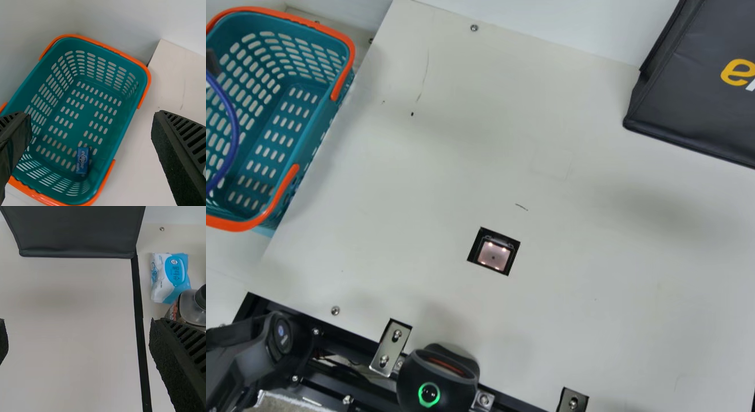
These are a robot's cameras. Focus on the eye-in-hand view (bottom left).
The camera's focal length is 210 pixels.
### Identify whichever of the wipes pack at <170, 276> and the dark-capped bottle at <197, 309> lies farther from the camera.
wipes pack

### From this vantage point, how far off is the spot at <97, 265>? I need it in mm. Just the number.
537

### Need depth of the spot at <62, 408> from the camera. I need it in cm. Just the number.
38.8

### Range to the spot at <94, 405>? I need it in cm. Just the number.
39.4

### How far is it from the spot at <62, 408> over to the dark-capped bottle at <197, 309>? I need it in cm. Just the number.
30.0

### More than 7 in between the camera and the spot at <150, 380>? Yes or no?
Yes.

